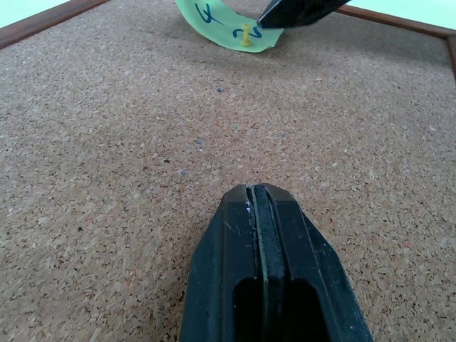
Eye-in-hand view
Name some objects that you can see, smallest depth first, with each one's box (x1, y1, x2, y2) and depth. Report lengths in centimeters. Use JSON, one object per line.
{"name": "yellow push pin", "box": [241, 24, 252, 47], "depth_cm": 18.8}
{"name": "green paper note", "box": [176, 0, 283, 53], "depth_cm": 20.0}

